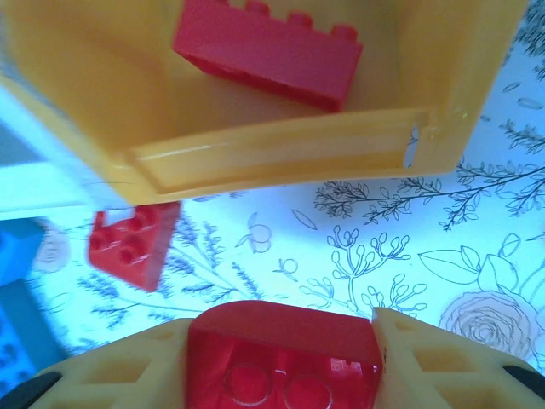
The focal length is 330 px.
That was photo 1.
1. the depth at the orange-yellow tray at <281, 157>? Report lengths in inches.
That's 4.3 inches.
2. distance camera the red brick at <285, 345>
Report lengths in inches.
Approximately 3.0 inches.
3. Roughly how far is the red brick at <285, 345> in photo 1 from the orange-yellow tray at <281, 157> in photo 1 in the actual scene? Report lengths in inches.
2.3 inches or so.
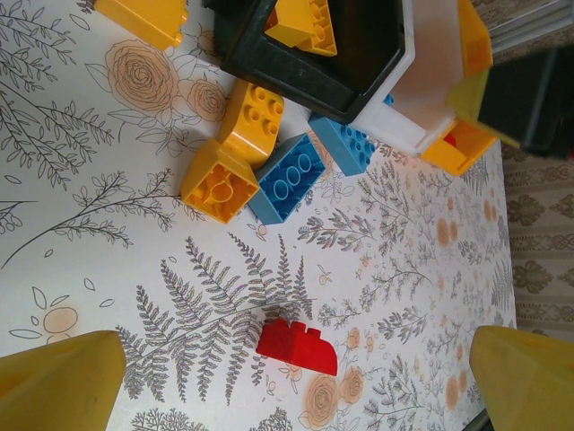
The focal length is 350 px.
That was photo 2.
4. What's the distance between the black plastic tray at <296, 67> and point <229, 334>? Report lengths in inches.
About 6.8 inches, straight-line.
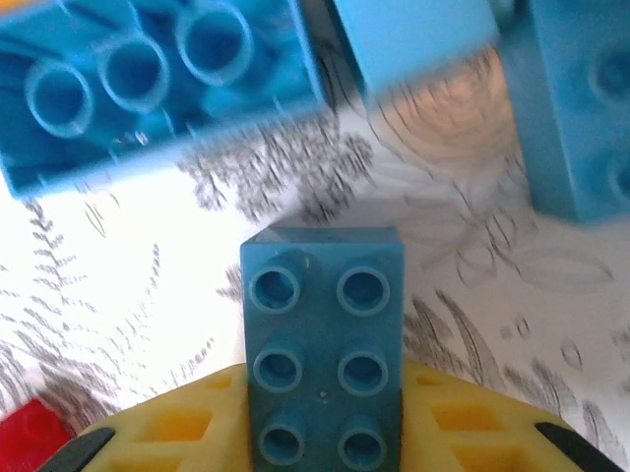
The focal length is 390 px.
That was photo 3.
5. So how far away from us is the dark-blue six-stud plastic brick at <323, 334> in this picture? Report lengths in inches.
Close to 2.9 inches.
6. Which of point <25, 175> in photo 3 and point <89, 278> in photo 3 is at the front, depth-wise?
Looks like point <25, 175> in photo 3.
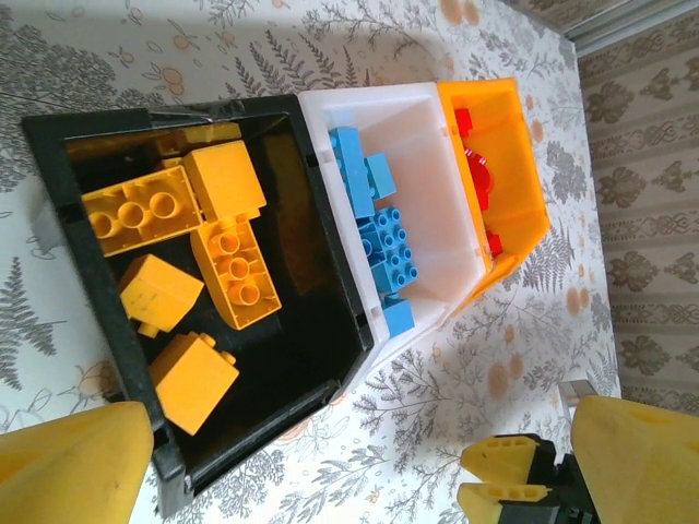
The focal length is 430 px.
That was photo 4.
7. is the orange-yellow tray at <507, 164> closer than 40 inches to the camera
Yes.
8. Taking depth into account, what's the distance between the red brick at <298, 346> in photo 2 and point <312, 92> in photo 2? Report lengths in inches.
The distance is about 6.6 inches.
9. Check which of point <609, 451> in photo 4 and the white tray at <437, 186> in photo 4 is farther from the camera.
It would be the white tray at <437, 186> in photo 4.
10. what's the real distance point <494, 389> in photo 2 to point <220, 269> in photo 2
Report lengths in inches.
My estimate is 6.3 inches.
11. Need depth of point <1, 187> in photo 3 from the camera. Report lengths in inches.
4.0 inches from the camera.
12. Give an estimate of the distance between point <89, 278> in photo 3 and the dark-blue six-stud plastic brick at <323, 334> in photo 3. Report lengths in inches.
It comes to 2.7 inches.
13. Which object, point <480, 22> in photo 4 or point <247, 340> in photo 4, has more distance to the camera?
I think point <480, 22> in photo 4.
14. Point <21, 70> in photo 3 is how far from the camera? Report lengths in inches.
About 3.0 inches from the camera.
